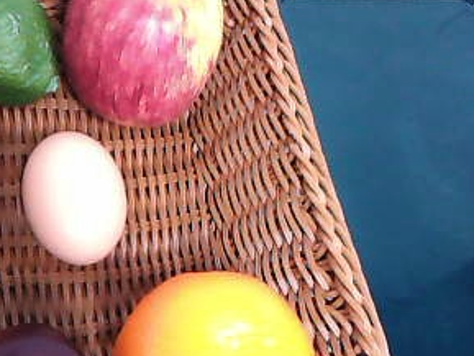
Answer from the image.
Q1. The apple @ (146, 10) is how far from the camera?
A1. Roughly 30.4 cm

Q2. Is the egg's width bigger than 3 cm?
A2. Yes

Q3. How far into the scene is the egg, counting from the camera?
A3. Roughly 30.2 cm

